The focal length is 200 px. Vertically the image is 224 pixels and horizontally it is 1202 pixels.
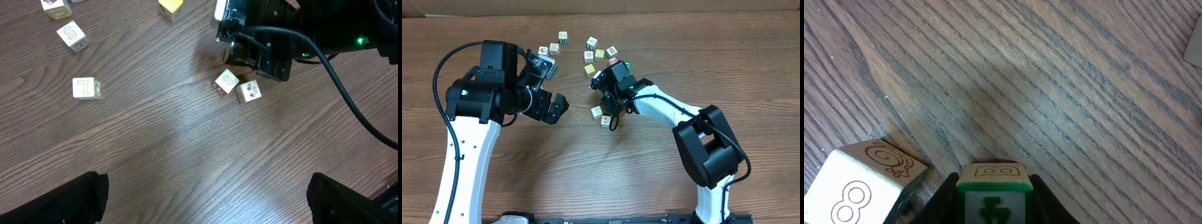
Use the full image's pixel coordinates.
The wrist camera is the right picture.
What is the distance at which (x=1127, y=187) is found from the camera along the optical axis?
112 millimetres

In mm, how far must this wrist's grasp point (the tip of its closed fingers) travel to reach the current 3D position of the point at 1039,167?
26

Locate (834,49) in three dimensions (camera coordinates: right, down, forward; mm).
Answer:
(-88, -33, 105)

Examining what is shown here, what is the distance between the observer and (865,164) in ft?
0.251

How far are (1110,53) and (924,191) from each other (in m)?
0.127

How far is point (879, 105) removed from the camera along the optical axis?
106 millimetres

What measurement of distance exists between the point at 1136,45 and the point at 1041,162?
0.086 meters

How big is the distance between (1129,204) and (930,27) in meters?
0.147

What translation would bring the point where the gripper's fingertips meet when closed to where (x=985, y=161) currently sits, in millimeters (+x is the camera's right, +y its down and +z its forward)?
(-8, -8, 14)

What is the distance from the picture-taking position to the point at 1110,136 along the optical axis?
0.112m

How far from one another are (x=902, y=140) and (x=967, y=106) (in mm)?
39

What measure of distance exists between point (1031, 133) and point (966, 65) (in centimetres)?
5.1

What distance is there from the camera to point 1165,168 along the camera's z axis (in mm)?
113

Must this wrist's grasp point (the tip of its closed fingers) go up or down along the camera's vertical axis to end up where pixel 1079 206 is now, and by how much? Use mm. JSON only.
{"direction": "down", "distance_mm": 18}

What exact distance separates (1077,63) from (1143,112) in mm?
47

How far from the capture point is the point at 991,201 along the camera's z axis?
0.076 metres

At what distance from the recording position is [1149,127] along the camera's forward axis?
11.3 centimetres

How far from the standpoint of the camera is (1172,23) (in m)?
0.115

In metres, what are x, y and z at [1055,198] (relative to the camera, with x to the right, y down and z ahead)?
(0.019, 0.030, 0.069)

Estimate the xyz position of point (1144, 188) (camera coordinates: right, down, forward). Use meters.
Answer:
(0.080, 0.044, 0.112)

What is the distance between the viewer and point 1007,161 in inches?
4.29

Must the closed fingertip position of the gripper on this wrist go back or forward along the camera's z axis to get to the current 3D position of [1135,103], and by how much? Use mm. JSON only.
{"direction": "forward", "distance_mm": 18}
